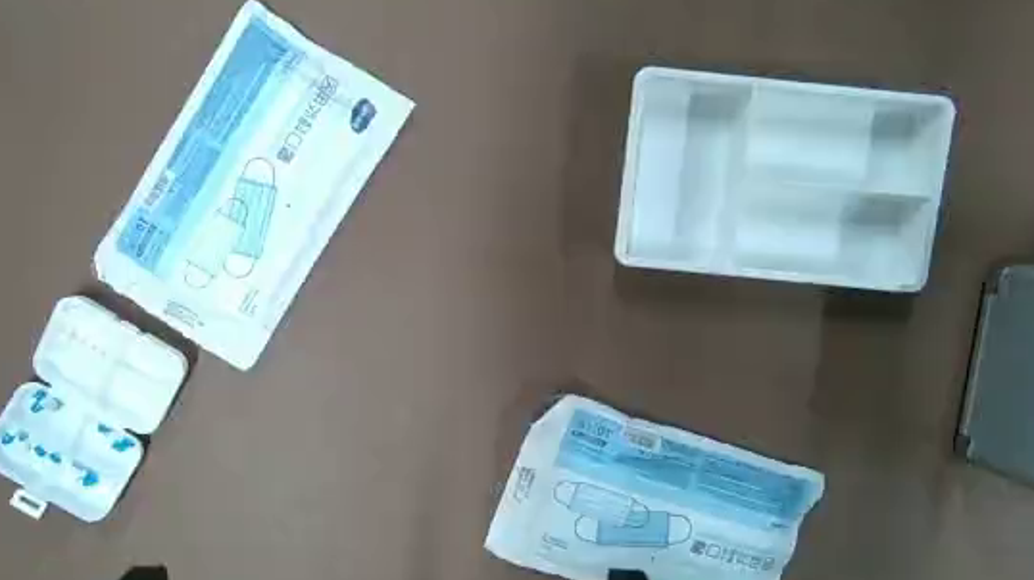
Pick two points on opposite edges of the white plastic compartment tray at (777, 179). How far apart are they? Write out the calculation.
Actual size ≈ 14.5 cm
Edge pixels: (775, 278), (794, 83)
Size in pixels = √((794 - 775)² + (278 - 83)²) = 196 px
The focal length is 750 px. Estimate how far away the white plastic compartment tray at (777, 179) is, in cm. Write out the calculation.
Distance from the camera = focal length × actual size / size in pixels = 750 × 14.5 / 196 = 55.5 cm
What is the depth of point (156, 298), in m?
0.581
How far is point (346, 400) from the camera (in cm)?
59.5
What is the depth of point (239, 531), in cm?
60.6
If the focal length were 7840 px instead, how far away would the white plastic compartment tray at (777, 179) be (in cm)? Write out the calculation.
Distance from the camera = focal length × actual size / size in pixels = 7840 × 14.5 / 196 = 580.0 cm
